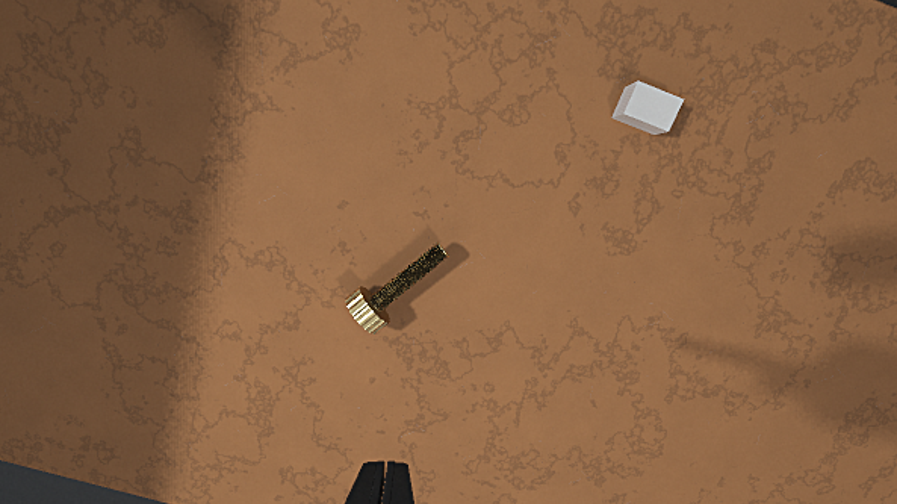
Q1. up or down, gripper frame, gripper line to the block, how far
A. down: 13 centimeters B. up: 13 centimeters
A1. B

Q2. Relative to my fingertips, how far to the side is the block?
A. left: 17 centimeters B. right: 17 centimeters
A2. B

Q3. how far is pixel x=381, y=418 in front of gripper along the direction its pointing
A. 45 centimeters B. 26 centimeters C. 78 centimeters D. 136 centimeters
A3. B

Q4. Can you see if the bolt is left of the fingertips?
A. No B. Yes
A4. B

